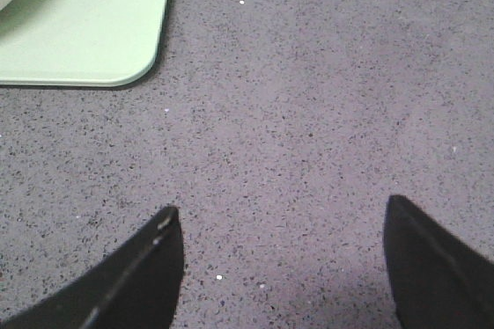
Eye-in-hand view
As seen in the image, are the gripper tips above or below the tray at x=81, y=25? Below.
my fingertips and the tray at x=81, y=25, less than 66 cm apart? Yes.
